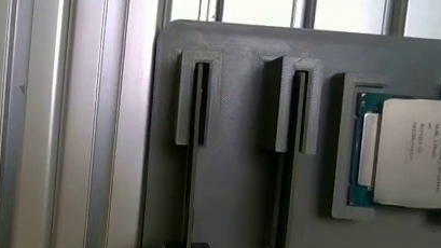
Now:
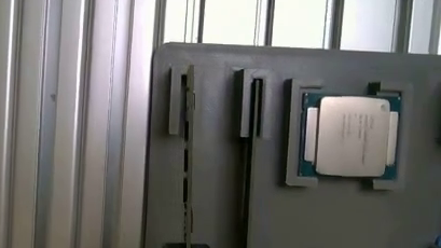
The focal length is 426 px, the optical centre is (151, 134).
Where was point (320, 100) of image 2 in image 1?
[382, 104]
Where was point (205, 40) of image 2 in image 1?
[226, 18]
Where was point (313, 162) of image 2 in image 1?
[369, 187]
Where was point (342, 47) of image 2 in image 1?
[408, 33]
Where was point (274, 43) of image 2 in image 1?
[318, 25]
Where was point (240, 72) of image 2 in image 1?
[276, 63]
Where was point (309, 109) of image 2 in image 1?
[367, 115]
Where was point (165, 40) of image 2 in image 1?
[173, 17]
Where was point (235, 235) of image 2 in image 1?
out of view
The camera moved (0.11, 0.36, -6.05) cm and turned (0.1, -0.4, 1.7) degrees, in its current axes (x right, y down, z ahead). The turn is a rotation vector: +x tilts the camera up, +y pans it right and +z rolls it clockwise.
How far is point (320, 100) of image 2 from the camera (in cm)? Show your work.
Same point in image 1: (382, 104)
Lens distortion: small
With the camera's turn undone = (382, 104) rotated by (-0.1, 0.4, -1.7) degrees = (385, 98)
Shift in x = 385 - 320 = 65 px
Pixels from centre = 385 - 151 = 234 px
Depth = (focal length * move right - pixels from centre * move ahead) / shift = (426 * 0.11 - 234 * (-6.05)) / 65 = (46.86 - (-1415.7)) / 65 = 1462.56 / 65 = 22.5 cm
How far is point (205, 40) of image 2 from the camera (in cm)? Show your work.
Same point in image 1: (226, 18)
Lens distortion: small
With the camera's turn undone = (226, 18) rotated by (-0.1, 0.4, -1.7) degrees = (226, 16)
Shift in y = 16 - 40 = -24 px
Pixels from centre = 16 - 134 = -118 px
Depth = (focal length * move down - pixels from centre * move ahead) / shift = (426 * 0.36 - (-118) * (-6.05)) / (-24) = (153.36 - 713.9) / (-24) = -560.54 / (-24) = 23.4 cm
